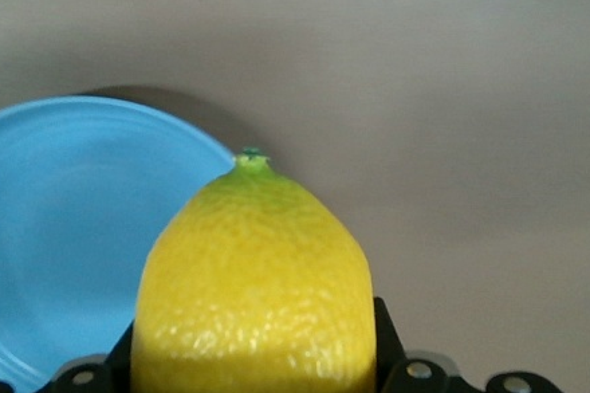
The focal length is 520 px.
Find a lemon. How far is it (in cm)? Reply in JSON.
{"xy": [256, 341], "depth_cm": 10.1}
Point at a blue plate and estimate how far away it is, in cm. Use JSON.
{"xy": [30, 223], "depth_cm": 26.7}
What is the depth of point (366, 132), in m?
0.272
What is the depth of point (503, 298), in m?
0.297
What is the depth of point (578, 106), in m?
0.273
